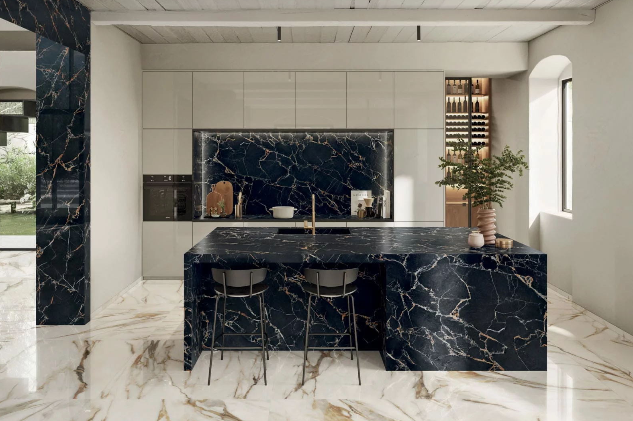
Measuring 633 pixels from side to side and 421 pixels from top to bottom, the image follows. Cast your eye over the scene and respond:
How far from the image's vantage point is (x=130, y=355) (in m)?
3.39

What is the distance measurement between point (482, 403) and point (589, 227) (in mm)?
2354

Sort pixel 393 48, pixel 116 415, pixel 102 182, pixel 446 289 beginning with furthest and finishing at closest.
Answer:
pixel 393 48 → pixel 102 182 → pixel 446 289 → pixel 116 415

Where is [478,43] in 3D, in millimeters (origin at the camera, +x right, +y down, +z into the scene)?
(1821, -1876, 5390)

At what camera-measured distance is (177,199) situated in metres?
5.46

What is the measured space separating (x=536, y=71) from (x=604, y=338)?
293 centimetres

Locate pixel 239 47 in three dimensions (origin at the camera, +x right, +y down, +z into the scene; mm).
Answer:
(-867, -1830, 5343)

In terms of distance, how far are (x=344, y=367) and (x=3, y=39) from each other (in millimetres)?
4690

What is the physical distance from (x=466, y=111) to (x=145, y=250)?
433 centimetres

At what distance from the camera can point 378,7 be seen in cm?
412

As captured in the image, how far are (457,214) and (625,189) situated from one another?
2.57 metres

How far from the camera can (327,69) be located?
537 cm

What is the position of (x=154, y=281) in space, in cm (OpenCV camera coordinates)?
(-189, 83, 555)

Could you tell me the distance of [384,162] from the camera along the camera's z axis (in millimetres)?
5826

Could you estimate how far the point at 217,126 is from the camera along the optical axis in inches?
213

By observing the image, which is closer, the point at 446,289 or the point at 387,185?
the point at 446,289

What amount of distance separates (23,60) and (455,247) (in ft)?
22.0

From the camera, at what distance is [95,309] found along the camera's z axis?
14.1ft

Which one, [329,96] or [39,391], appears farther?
[329,96]

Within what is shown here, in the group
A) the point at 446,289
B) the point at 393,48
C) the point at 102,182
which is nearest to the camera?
the point at 446,289

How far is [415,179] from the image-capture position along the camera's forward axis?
17.9ft

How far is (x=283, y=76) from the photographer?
17.7 ft
